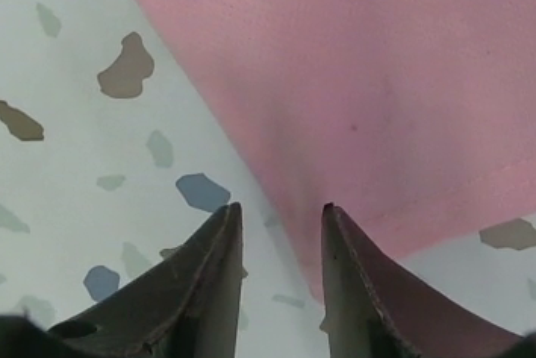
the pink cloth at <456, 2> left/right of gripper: right
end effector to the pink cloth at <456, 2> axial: 0.020 meters
